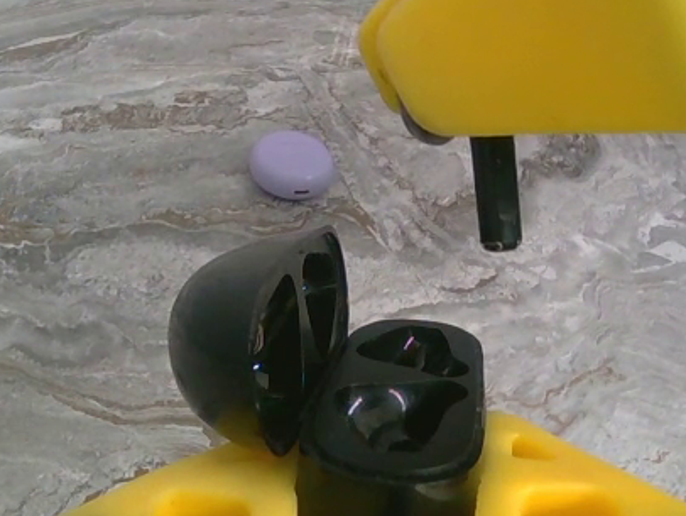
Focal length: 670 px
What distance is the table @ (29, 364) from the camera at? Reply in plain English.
From the viewpoint of this photo, the table @ (29, 364) is 28.3 centimeters away.

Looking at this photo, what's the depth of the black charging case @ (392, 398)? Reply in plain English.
The black charging case @ (392, 398) is at a depth of 8.0 centimeters.

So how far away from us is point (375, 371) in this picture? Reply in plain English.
Point (375, 371) appears at a camera distance of 8.4 centimeters.

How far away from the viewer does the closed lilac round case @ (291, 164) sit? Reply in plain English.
The camera sees the closed lilac round case @ (291, 164) at a depth of 38.1 centimeters.

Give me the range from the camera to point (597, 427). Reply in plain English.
Seen from the camera, point (597, 427) lies at a depth of 32.2 centimeters.

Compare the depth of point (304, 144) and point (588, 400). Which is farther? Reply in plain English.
Of point (304, 144) and point (588, 400), the one sitting further away is point (304, 144).

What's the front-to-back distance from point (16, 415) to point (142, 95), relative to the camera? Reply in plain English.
From the viewpoint, point (142, 95) is farther than point (16, 415) by approximately 16.1 centimeters.

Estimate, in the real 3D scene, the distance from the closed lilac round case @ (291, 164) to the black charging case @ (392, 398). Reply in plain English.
The real-world distance between the closed lilac round case @ (291, 164) and the black charging case @ (392, 398) is approximately 31.2 centimeters.

